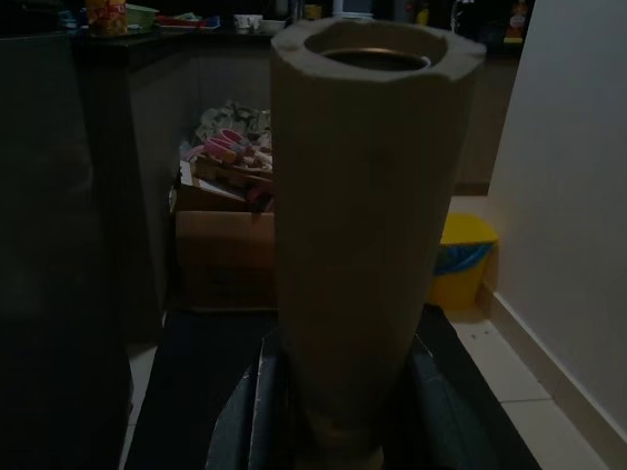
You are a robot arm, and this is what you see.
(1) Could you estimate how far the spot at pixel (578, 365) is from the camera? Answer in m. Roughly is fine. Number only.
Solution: 1.06
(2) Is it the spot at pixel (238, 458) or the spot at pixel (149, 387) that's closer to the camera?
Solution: spot at pixel (238, 458)
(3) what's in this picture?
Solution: a dim kitchen area with a tall tan cylinder held up close in front of the camera, a cardboard box and a pile of stuff behind it, and a yellow bin by the wall.
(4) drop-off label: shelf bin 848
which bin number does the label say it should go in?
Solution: bin 848
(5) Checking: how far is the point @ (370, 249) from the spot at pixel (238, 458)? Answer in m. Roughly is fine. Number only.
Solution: 0.04
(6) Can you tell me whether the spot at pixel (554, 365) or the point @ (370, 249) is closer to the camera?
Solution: point @ (370, 249)
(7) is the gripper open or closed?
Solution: it's partly open, with its dark fingers closed around something.
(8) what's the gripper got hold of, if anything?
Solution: a tall tan cylinder with a hollow top
